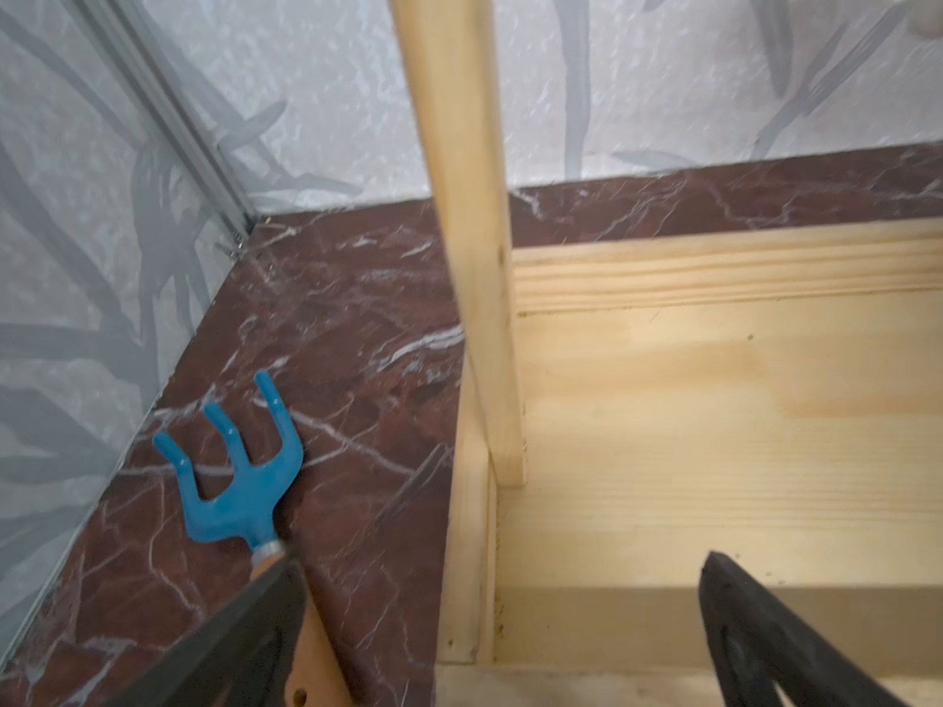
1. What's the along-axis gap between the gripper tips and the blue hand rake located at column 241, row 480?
0.119 m
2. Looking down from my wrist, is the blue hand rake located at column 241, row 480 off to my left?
yes
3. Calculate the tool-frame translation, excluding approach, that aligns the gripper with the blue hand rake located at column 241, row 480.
left: 0.157 m, down: 0.085 m
